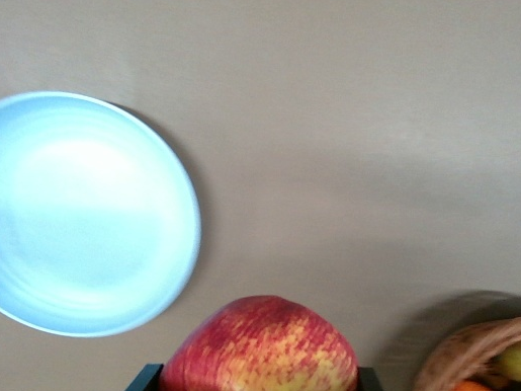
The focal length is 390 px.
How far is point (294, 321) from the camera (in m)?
0.134
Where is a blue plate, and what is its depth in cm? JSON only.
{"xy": [80, 214], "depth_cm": 32.8}
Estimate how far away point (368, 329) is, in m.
0.395
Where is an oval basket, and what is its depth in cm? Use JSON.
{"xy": [464, 356], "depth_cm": 33.7}
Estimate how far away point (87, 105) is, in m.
0.293
